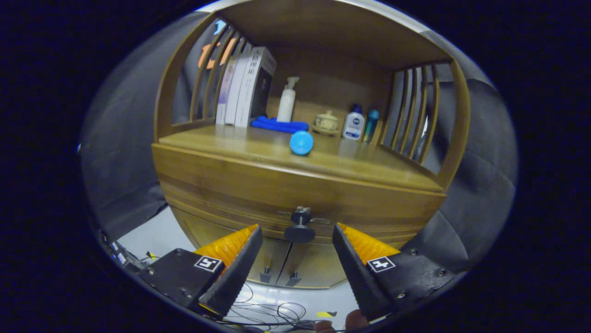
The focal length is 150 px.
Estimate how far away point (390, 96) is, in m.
0.419
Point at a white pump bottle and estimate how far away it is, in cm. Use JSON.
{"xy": [287, 100], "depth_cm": 42.6}
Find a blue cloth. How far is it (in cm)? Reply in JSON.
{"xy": [277, 125], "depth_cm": 38.1}
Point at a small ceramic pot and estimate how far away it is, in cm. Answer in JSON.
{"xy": [326, 122], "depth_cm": 43.4}
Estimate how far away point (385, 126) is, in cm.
46.6
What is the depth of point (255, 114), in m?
0.384
